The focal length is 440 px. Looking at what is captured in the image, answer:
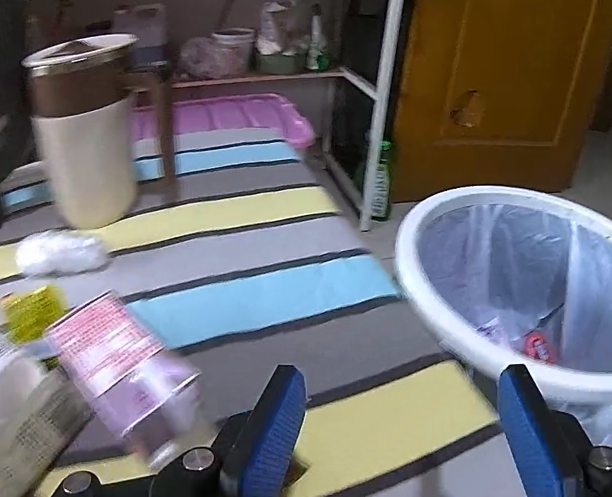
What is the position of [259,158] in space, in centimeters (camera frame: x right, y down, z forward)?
(-4.8, -8.7, 42.3)

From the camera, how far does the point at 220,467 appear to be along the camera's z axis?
0.256 ft

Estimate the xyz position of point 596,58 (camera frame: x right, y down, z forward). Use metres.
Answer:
(0.994, -0.706, 1.187)

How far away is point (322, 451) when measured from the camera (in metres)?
0.181

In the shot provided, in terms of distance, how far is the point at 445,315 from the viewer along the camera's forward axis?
0.801 ft

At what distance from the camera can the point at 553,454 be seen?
0.068m

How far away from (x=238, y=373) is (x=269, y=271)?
8.4 centimetres

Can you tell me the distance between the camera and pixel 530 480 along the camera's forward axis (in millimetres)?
74

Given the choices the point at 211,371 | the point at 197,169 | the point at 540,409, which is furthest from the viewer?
the point at 197,169

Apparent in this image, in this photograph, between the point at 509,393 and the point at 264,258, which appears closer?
the point at 509,393

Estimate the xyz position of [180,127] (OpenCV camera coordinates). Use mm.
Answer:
(-315, -288, 1002)

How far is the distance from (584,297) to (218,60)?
3.493 feet

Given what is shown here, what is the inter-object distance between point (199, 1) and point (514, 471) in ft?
4.468

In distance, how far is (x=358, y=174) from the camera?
1.301 m

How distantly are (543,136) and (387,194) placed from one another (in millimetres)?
661

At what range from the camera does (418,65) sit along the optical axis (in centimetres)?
111.8

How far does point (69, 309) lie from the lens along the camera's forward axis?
0.250 metres

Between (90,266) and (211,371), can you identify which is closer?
(211,371)

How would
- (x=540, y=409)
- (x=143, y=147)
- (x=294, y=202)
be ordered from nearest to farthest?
(x=540, y=409)
(x=294, y=202)
(x=143, y=147)

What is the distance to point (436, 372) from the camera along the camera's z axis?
0.218m

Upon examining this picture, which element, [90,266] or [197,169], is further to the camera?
[197,169]

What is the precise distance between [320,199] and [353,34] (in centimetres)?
104.4

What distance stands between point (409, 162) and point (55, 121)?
115.1 centimetres
